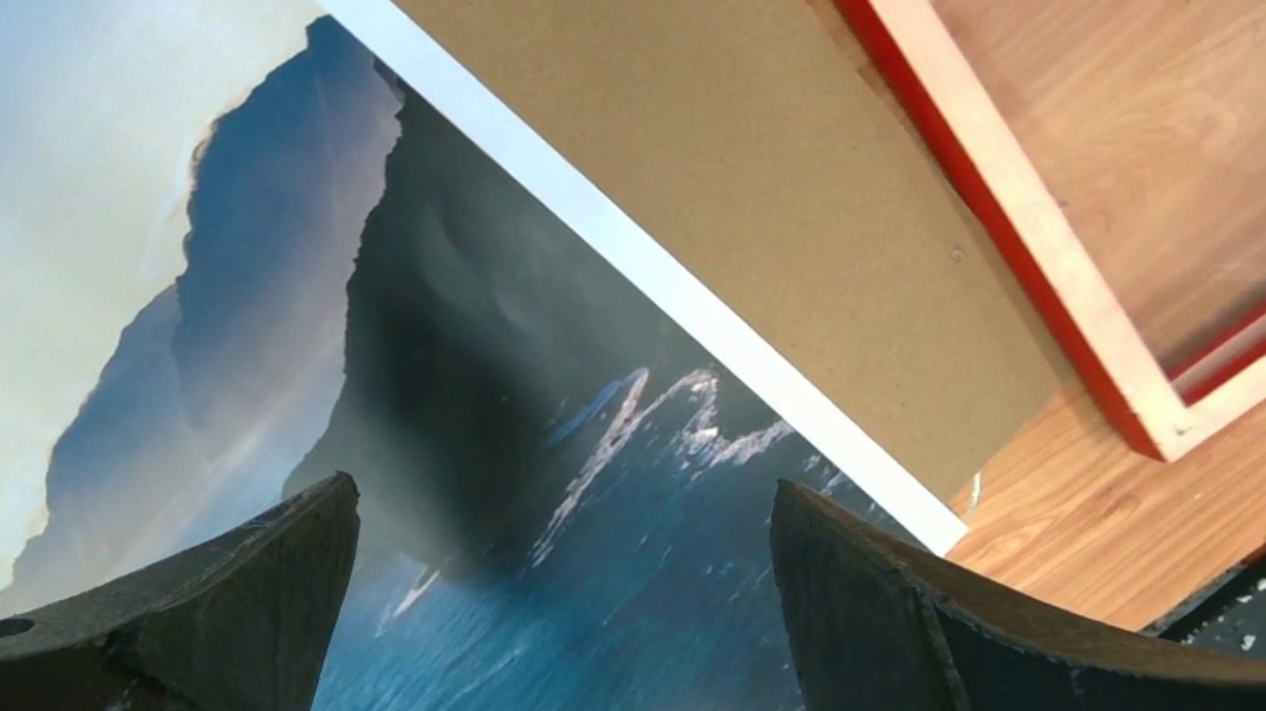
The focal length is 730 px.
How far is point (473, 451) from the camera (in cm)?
26.0
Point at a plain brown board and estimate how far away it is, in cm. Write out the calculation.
Pixel: (705, 104)
Endpoints: (674, 254), (850, 60)
Apparent size = sqrt((850 - 674)^2 + (254 - 60)^2) = 262 px
True size: about 9.6 cm
Depth = focal length * true size / apparent size = 730 * 9.6 / 262 = 26.7 cm
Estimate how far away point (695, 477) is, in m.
0.276
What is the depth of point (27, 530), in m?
0.239
